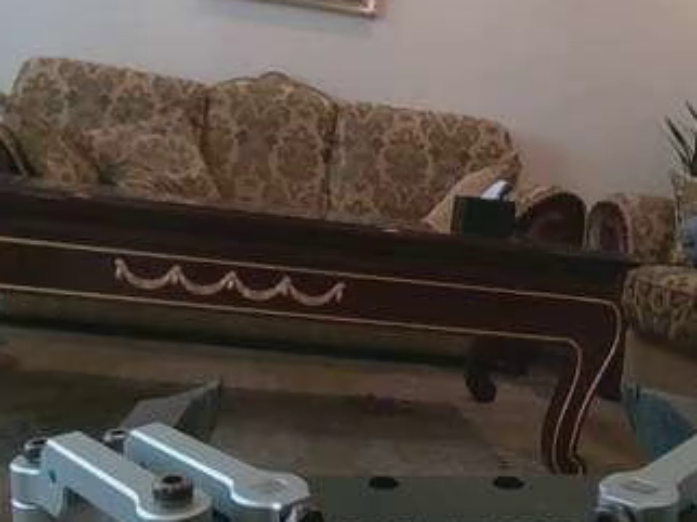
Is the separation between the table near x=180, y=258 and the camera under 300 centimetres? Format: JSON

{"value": true}

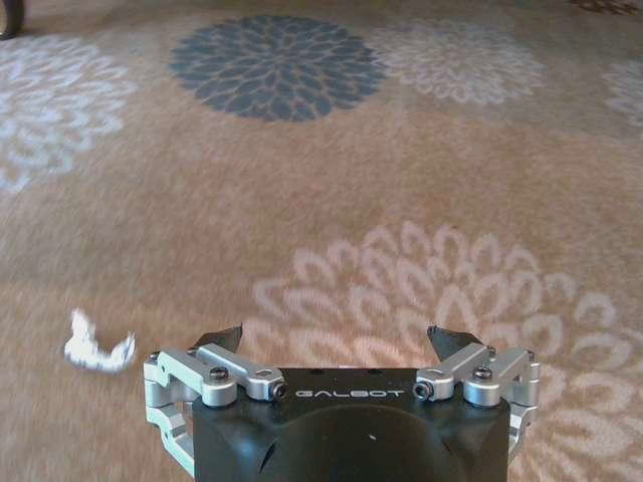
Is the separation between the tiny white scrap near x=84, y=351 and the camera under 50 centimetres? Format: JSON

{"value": true}

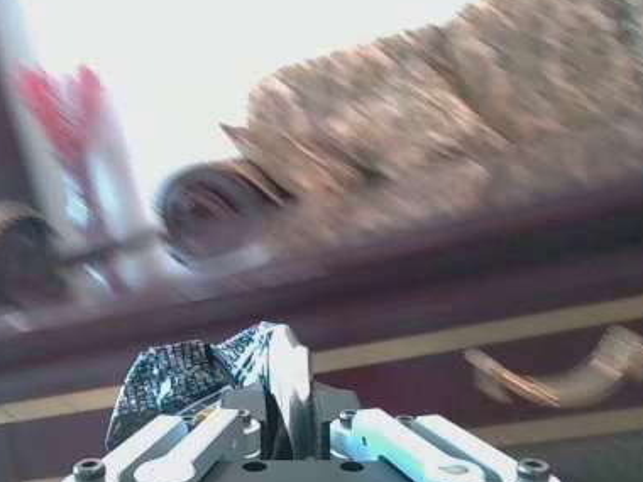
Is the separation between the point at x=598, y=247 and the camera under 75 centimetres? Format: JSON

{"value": true}

